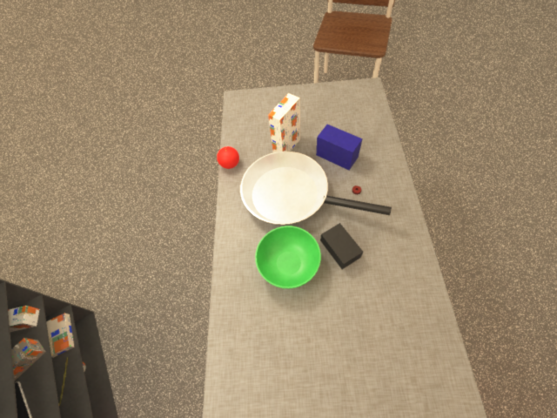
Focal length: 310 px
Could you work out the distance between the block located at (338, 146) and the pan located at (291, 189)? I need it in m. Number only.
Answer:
0.175
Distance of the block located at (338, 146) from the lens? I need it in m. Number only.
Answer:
0.858
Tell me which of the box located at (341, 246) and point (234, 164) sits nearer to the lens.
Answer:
box located at (341, 246)
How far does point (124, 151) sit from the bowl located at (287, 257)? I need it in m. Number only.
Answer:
1.886
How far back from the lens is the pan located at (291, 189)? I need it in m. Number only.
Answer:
0.890
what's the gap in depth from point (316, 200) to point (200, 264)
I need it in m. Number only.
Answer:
0.874
